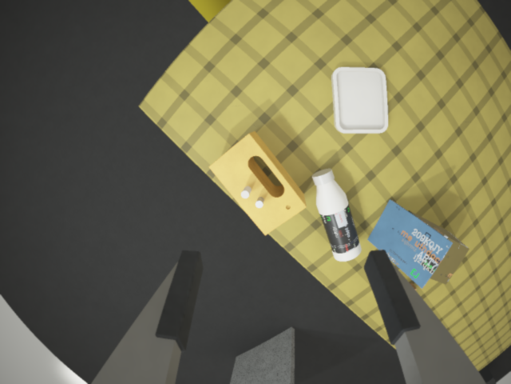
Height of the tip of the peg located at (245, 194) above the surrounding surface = 2.2 centimeters
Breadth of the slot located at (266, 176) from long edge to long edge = 2.1 centimeters
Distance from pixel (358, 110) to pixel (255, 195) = 19.5 centimeters
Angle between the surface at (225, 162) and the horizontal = 0 degrees
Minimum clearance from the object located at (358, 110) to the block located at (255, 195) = 9.8 centimeters
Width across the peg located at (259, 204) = 0.9 centimeters
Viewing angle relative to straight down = 18 degrees
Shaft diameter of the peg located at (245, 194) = 1.0 centimeters
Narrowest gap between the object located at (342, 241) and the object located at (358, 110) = 5.4 centimeters
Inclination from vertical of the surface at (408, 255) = 30 degrees
